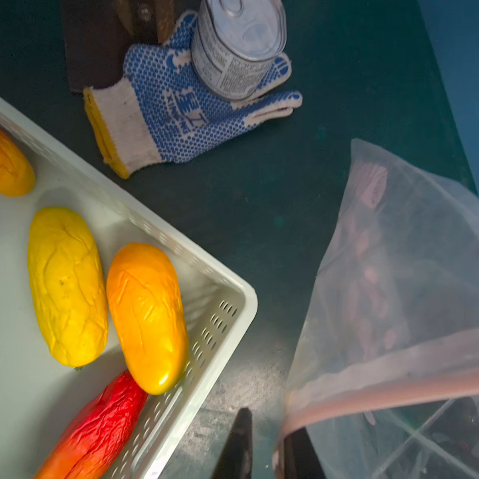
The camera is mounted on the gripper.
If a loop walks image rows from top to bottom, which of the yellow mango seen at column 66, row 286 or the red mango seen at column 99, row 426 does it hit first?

the yellow mango

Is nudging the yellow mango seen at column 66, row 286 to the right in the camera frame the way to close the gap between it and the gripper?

yes

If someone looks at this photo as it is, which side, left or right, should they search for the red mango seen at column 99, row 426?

left

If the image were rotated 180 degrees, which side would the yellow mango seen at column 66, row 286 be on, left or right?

right

